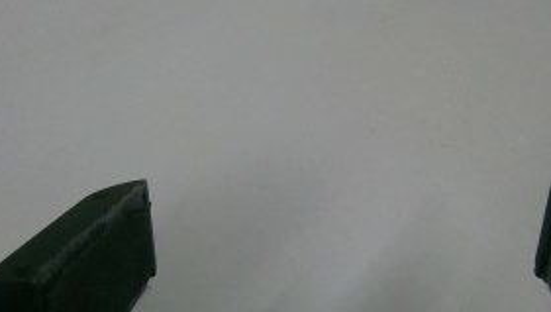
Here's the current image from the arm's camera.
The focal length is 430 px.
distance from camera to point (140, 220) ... 9 cm
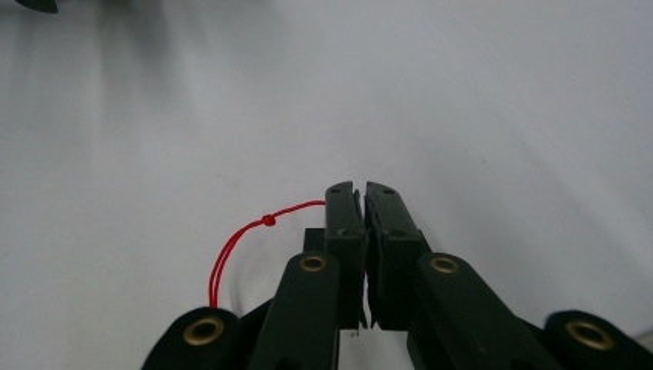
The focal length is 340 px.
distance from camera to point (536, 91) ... 17 cm
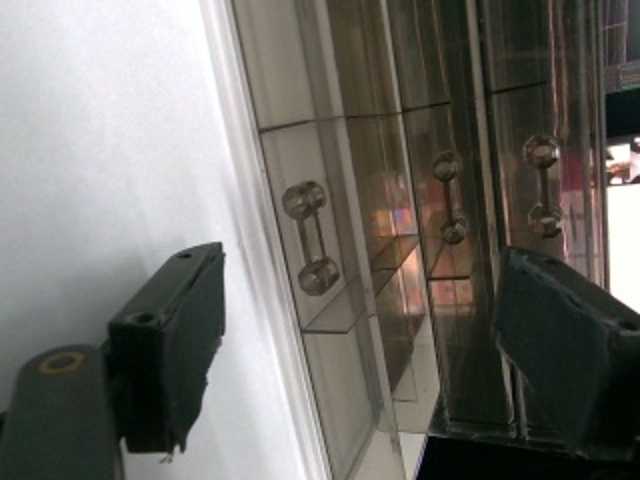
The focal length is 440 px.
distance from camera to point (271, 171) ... 15 cm
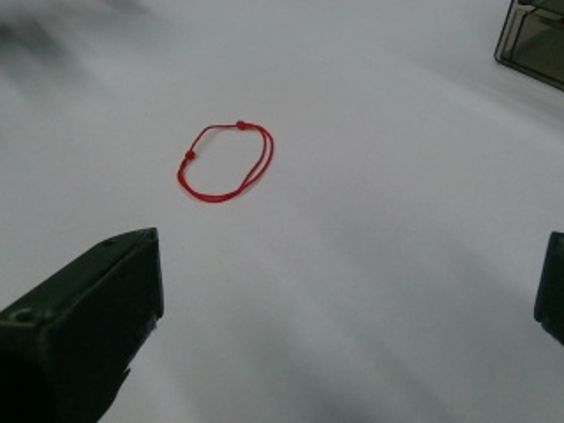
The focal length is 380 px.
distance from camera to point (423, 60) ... 25 cm
